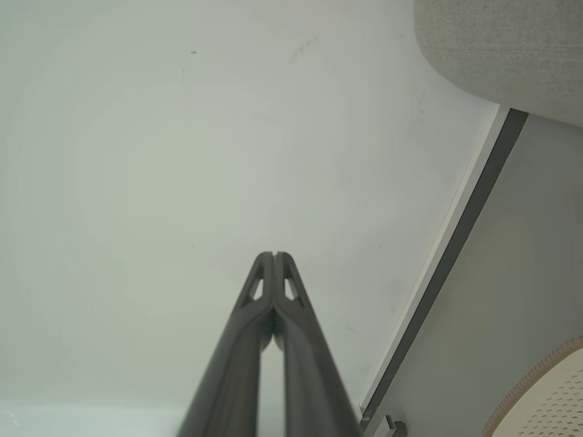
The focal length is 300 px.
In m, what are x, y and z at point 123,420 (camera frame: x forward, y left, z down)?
(0.912, 0.569, 0.683)

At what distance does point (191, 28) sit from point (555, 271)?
677 mm

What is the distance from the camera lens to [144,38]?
17.36 inches

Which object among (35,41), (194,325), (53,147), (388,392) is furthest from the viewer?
(388,392)

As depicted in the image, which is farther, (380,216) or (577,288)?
(380,216)

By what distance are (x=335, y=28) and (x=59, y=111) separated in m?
0.455

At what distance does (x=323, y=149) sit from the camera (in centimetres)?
55.1

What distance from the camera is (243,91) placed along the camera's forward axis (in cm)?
49.0

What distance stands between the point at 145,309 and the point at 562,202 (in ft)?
2.790

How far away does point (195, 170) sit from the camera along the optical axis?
0.543m

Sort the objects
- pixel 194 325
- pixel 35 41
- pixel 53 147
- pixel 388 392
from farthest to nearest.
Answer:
pixel 388 392 → pixel 194 325 → pixel 53 147 → pixel 35 41

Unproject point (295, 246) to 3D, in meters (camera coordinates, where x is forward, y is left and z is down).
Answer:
(0.644, -0.007, 0.060)

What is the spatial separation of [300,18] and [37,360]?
3.326ft

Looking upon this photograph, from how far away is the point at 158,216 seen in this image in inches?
22.82

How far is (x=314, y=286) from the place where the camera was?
2.320 ft

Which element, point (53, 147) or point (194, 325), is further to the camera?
point (194, 325)

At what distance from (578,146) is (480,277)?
292 mm

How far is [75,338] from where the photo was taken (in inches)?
27.91

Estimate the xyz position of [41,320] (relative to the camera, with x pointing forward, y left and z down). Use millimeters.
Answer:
(668, 611, 247)

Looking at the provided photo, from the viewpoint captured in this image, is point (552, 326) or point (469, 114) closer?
point (552, 326)

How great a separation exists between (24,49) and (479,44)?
0.587 m

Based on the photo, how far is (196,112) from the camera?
0.498m

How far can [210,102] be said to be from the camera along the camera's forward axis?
49.3 centimetres
